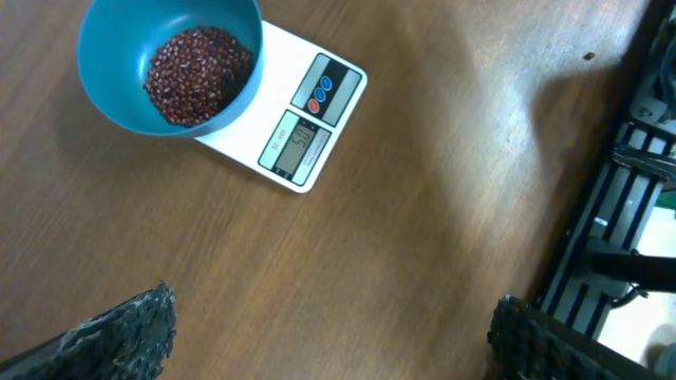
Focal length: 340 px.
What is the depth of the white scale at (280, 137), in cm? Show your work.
Physical size ≈ 15.3 cm
Edge pixels: (251, 168), (317, 46)
Size in the image = √((317 − 251)² + (168 − 46)²) = 139 px
Depth = focal length × physical size / size in the image = 340 × 15.3 / 139 = 37.4 cm
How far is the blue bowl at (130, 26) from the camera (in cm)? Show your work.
Physical size ≈ 16.5 cm
Edge pixels: (78, 68), (262, 68)
Size in the image = 262 − 78 = 184 px
Depth = focal length × physical size / size in the image = 340 × 16.5 / 184 = 30.5 cm
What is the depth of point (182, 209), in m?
0.381
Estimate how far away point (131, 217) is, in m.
0.382
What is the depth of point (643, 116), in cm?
35.2
